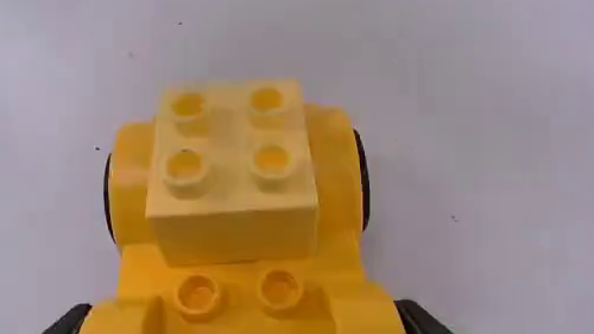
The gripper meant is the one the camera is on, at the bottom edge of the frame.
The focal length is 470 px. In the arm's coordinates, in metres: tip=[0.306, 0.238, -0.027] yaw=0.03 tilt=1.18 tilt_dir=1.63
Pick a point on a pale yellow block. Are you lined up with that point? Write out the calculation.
Pale yellow block: pixel (232, 171)
Going straight down, the gripper lands at: (250, 329)
Gap right in the image: about -0.001 m
Gap up in the image: about 0.014 m
Image right, in the arm's axes = (cos(yaw), sin(yaw)) = (cos(0.03), sin(0.03)) = (1.000, 0.030)
Image up, in the arm's axes = (-sin(yaw), cos(yaw)) = (-0.030, 1.000)
Move = gap right * image right + gap up * image up = -0.001 * (1.000, 0.030) + 0.014 * (-0.030, 1.000) = (-0.001, 0.014) m
Target = tip + move = (0.306, 0.238) + (-0.001, 0.014) = (0.305, 0.252) m
Distance to move = sqrt((-0.001)^2 + 0.014^2) = 0.014 m
Lined up (within 0.02 m)? 0.014 < 0.02, so yes
